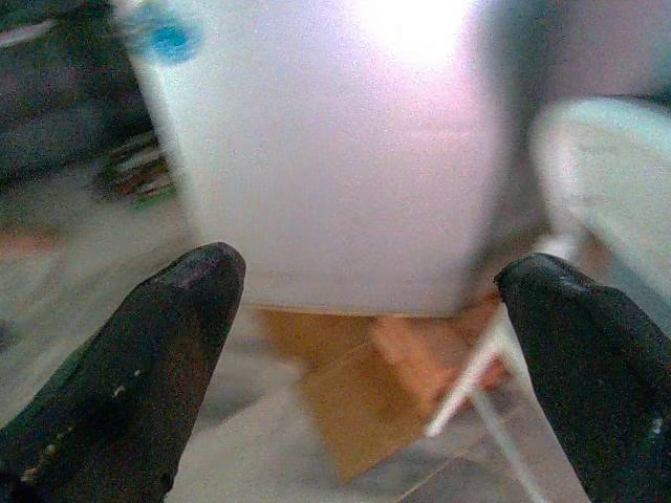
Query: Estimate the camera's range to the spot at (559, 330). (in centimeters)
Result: 7.7
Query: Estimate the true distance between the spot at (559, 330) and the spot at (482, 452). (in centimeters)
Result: 89.4
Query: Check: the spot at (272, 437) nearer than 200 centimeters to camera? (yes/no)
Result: yes
